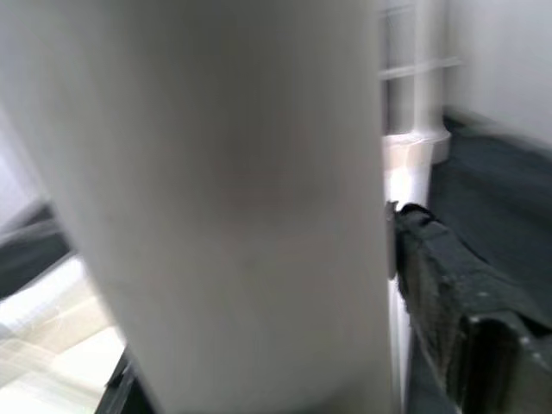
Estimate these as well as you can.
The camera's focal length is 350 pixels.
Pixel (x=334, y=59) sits 48 mm from the camera.
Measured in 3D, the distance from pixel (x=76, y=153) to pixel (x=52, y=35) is 19 mm.
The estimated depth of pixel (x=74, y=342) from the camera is 256 mm.
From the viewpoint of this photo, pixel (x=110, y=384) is 69 mm away.
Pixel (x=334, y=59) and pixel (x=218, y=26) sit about 16 mm from each other.
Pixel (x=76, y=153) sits 56 mm from the camera.
